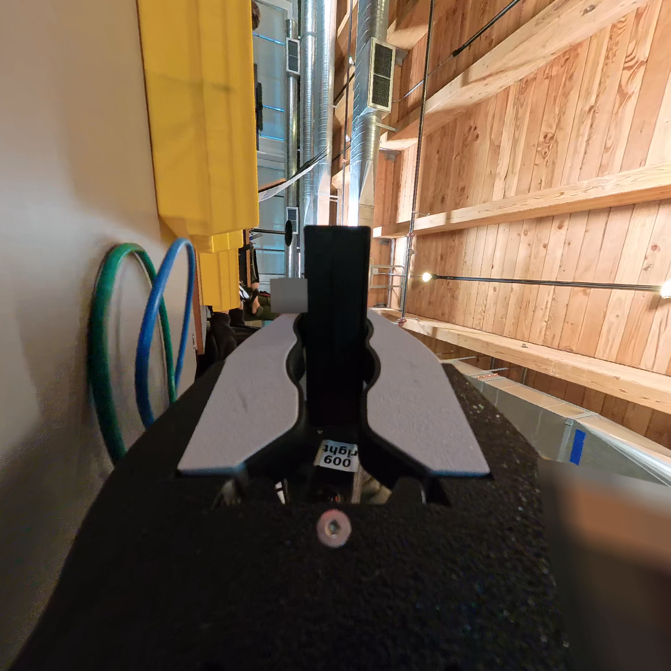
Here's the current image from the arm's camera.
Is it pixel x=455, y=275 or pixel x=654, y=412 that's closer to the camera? Pixel x=654, y=412
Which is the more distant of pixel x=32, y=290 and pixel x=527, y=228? Pixel x=527, y=228
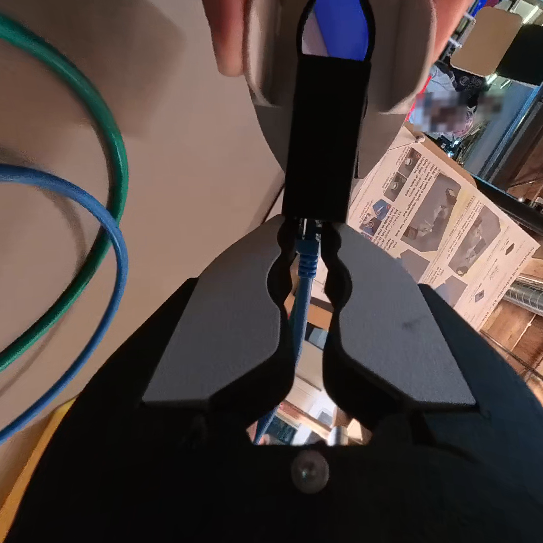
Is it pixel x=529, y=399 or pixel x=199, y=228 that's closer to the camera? Pixel x=529, y=399
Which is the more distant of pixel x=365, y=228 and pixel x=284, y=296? Pixel x=365, y=228
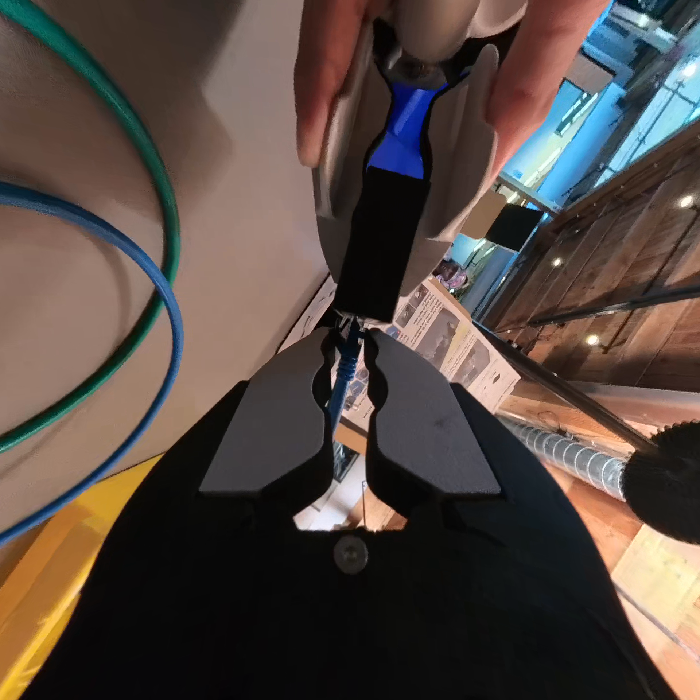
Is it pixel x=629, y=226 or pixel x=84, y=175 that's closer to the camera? Pixel x=84, y=175
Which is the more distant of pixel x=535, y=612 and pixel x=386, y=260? Pixel x=386, y=260
